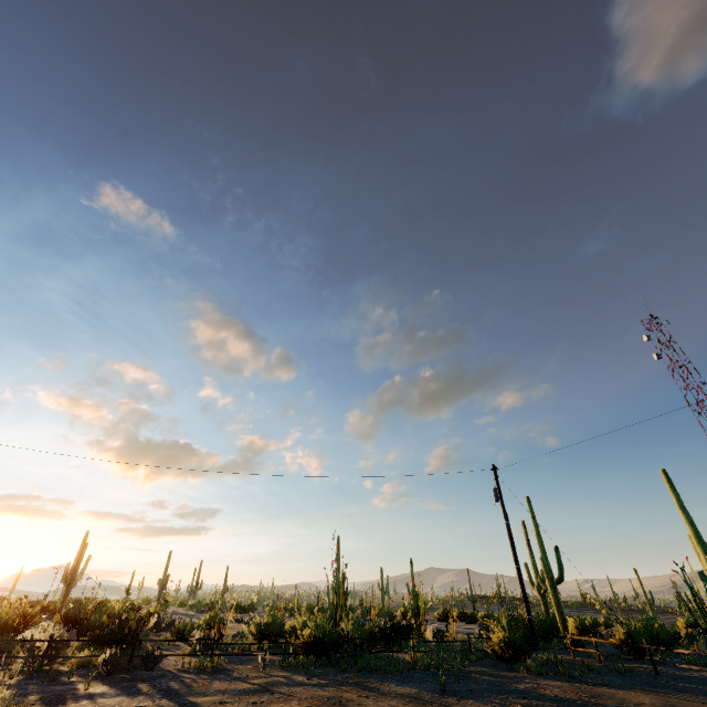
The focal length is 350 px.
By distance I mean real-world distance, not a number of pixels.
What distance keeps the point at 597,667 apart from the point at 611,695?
3.88 m

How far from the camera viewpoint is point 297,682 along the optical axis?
10867mm

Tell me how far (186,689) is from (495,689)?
877cm

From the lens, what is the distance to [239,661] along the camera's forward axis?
47.4ft

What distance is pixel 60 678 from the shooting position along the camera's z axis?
35.8ft

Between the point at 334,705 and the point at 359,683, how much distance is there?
303 centimetres

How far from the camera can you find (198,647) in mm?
17094

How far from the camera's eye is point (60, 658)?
12.6m

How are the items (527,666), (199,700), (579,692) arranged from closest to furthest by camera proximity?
(199,700)
(579,692)
(527,666)

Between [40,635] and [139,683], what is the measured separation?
19636 millimetres

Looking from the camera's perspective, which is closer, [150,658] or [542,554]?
[150,658]

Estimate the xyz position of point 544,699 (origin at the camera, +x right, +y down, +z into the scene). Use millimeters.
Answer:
(5003, 9093, 9281)

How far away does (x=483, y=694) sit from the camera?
9680mm

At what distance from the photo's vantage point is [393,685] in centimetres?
1038

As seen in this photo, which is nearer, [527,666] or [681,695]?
[681,695]

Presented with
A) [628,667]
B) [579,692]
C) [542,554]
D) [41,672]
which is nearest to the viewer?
[579,692]

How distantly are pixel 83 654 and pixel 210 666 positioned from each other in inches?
183

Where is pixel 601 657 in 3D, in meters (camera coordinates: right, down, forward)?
(11.48, 14.08, 16.36)

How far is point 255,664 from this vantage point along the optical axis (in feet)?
44.7

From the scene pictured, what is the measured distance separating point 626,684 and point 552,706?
5383 millimetres

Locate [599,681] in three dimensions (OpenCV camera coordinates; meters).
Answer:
(8.21, 10.94, 11.80)

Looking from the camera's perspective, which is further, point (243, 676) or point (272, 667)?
point (272, 667)

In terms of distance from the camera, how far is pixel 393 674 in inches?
474
